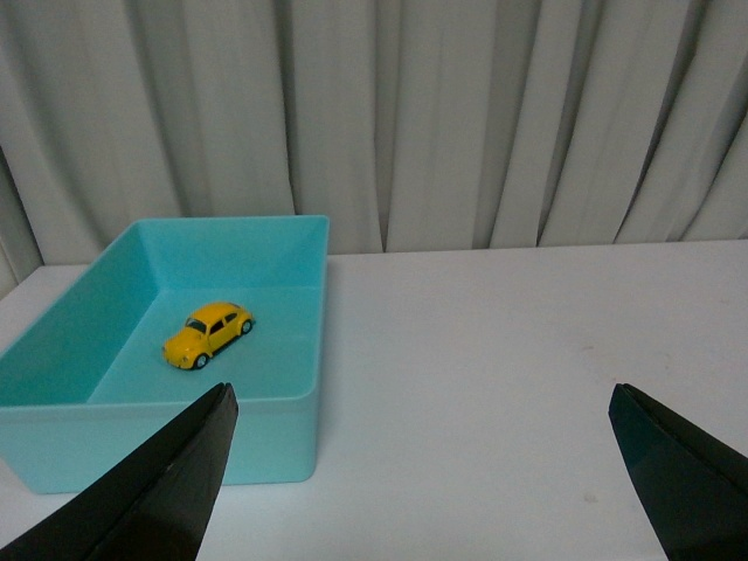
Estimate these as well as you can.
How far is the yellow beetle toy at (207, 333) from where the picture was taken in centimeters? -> 45.3 centimeters
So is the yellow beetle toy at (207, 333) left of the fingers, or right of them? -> left
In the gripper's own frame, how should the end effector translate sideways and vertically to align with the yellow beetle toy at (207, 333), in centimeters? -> left 17.0 centimeters, down 19.6 centimeters
